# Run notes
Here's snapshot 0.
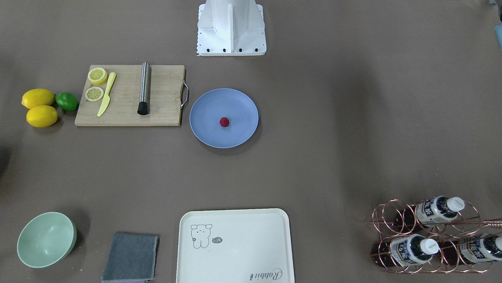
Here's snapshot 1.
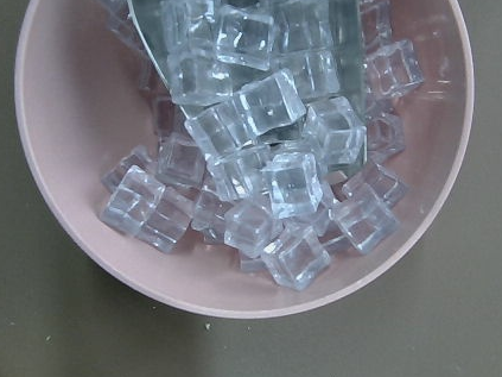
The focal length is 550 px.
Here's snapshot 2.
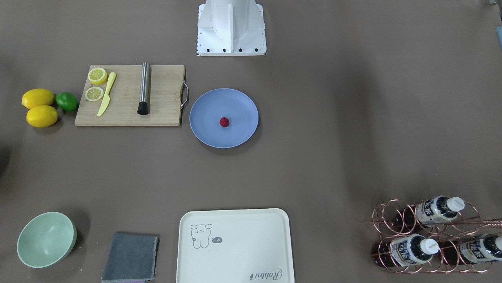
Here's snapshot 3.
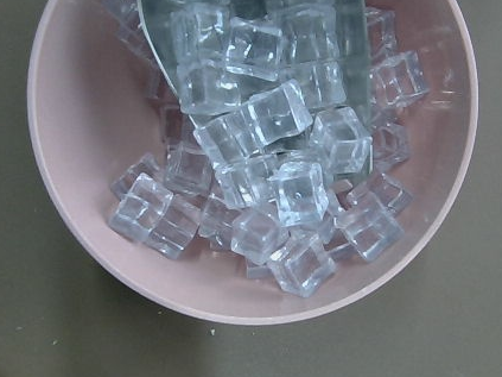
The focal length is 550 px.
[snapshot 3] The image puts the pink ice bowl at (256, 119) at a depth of 25.3 centimetres.
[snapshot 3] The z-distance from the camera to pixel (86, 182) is 27.6 centimetres.
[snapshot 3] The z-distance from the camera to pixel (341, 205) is 27.6 centimetres.
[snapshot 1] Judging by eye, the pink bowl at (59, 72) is 26.7 centimetres from the camera.
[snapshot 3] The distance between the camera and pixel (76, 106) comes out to 27.7 centimetres.
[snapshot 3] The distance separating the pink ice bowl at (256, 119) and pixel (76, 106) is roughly 9.1 centimetres.
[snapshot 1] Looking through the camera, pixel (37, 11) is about 24.6 centimetres away.
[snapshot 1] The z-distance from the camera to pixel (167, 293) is 25.5 centimetres.
